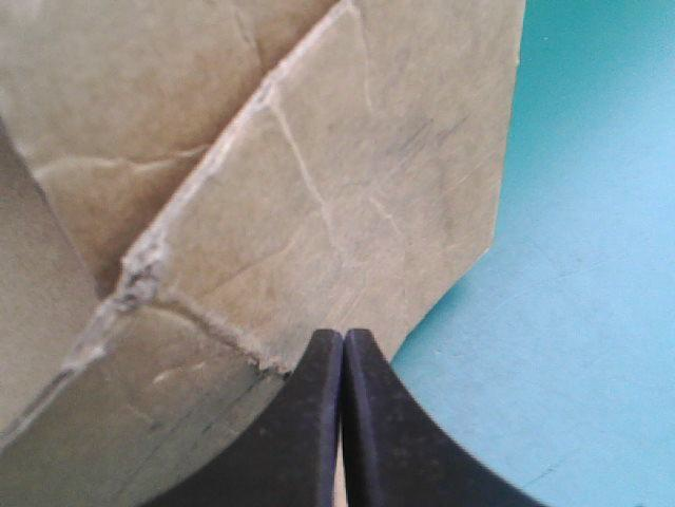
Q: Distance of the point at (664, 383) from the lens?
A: It's 24.3cm away.
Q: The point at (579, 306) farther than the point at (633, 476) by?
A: I'd say 3.5cm.
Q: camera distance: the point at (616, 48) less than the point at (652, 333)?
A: no
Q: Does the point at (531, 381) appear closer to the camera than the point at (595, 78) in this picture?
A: yes
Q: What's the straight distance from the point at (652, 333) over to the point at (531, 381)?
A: About 6.6cm.
